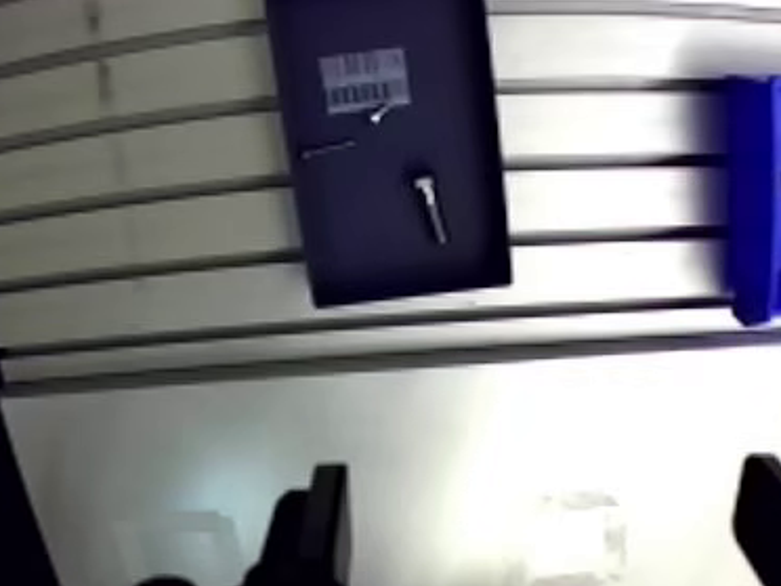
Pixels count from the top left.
teleop here, will the white label at pixel (364, 74) fit between the pads at 10 centimeters open? Answer: Yes.
